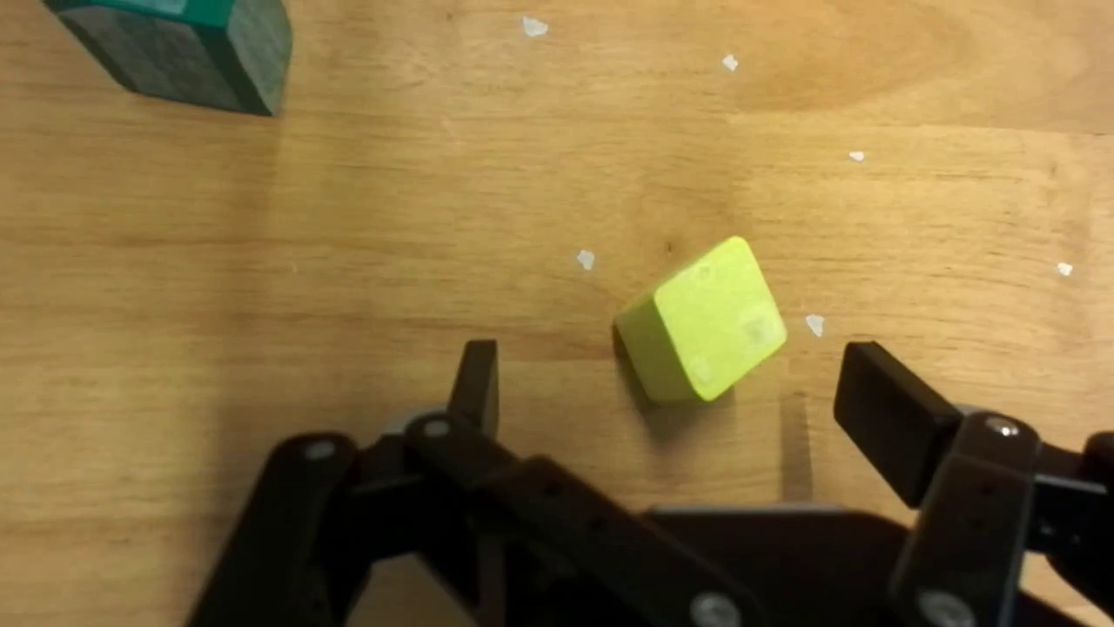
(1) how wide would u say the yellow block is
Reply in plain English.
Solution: To grasp the yellow block, the gripper must open about 4.0 cm.
